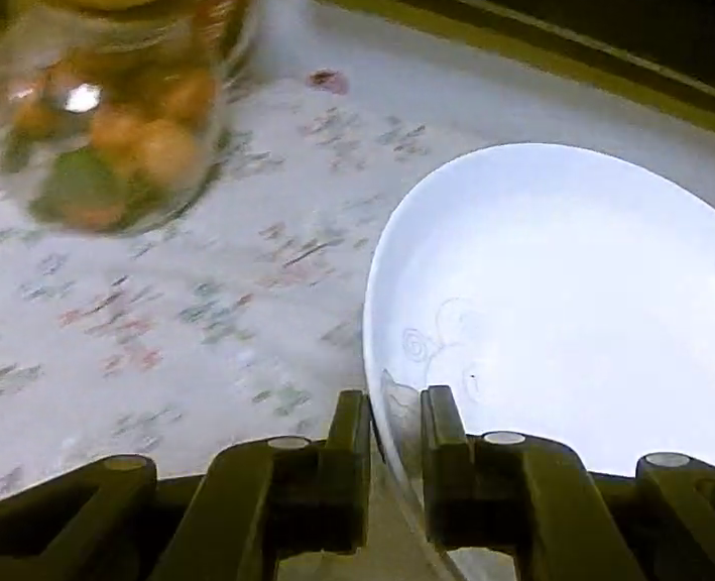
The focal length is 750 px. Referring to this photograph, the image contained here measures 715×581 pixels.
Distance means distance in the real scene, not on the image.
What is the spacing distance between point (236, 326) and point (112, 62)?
144 mm

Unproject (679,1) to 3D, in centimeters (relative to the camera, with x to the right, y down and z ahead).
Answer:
(20.0, -17.8, 41.0)

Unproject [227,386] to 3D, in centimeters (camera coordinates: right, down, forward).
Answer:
(-6.2, 4.6, 35.1)

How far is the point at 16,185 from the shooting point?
1.217 feet

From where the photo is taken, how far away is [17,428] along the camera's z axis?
11.88 inches

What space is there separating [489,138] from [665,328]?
14.80 inches

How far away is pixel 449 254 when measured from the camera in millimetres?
192

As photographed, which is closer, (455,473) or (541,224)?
(455,473)

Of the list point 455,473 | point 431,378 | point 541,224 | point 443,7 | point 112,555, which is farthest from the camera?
point 443,7

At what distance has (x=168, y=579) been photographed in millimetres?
69

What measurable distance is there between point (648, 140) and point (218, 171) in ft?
1.127

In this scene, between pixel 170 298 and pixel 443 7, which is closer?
pixel 170 298

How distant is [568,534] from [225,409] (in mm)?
281

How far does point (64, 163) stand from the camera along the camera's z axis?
35.3 centimetres

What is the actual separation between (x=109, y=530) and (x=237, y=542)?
0.015m

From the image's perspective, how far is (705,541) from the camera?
0.071m

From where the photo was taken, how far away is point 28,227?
35.9cm

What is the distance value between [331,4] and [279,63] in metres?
0.062

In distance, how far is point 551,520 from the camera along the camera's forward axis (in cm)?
8.0

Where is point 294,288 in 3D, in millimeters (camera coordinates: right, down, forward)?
(-33, -1, 399)

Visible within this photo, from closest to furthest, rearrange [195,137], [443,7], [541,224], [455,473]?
[455,473] → [541,224] → [195,137] → [443,7]

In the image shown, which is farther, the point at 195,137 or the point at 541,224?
the point at 195,137

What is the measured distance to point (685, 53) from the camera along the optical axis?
1.450ft
